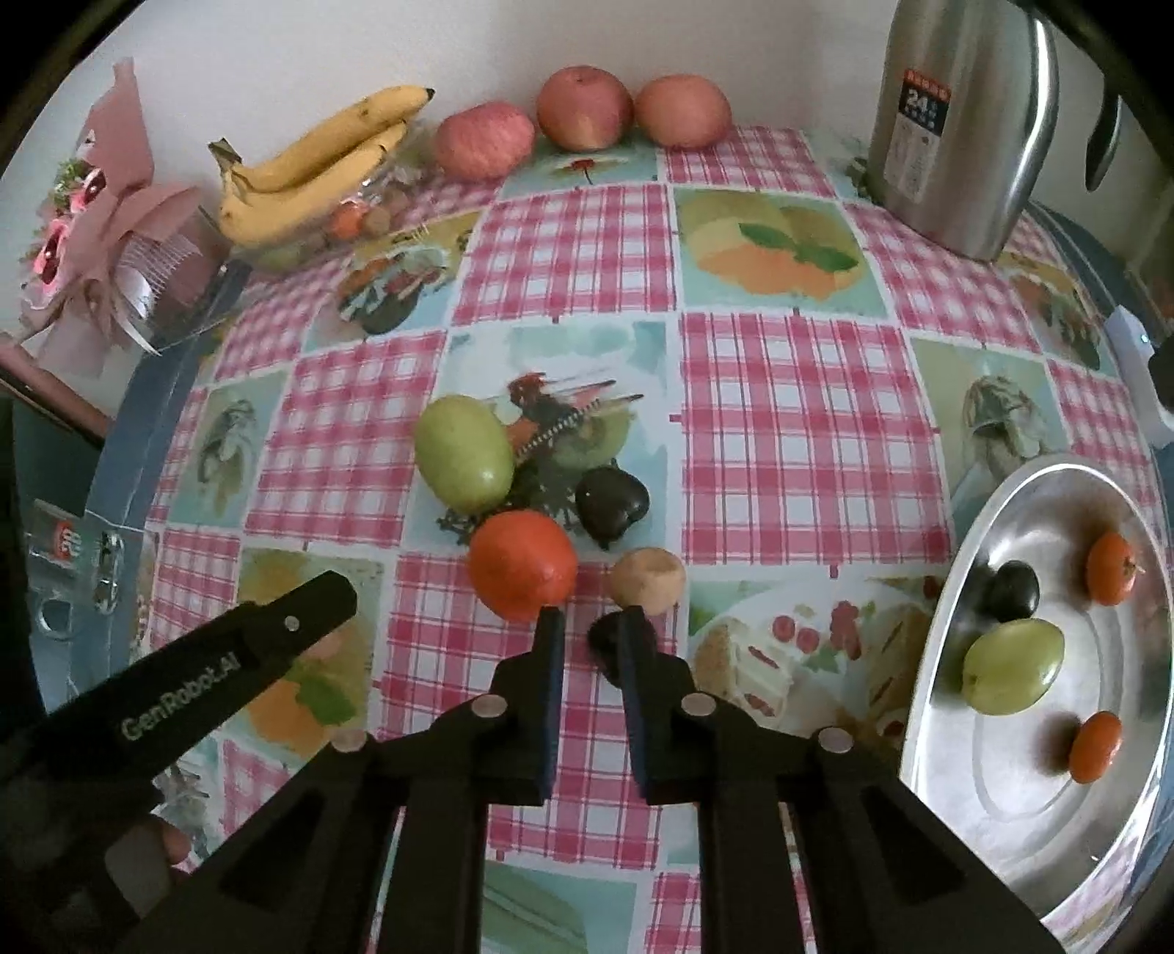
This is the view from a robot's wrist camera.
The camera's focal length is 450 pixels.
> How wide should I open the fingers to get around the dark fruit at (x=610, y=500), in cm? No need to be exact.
3
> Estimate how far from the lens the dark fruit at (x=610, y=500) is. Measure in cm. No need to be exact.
16
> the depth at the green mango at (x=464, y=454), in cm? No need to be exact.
16
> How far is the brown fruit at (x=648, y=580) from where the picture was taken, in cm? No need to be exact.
14
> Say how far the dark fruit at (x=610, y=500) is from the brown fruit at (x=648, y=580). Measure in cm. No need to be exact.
3
